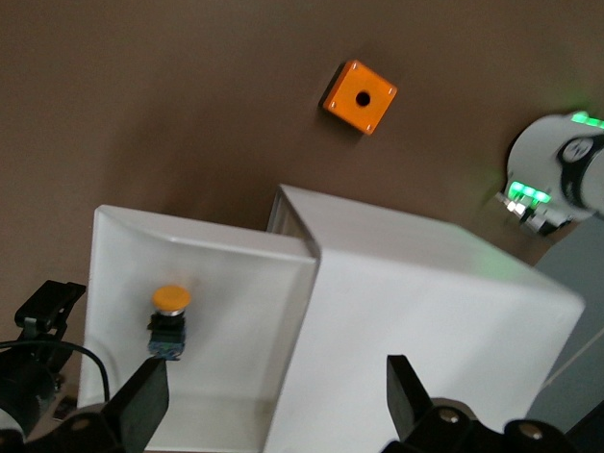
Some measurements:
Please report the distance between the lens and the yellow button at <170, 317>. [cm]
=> Approximately 39.2 cm
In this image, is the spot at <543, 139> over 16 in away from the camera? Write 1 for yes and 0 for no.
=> 1
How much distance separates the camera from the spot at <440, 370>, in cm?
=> Approximately 43.7 cm
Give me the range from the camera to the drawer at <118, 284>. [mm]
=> Approximately 394 mm
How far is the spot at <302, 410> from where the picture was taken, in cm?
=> Approximately 41.9 cm
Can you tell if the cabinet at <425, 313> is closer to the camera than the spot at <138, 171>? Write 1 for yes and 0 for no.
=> 1
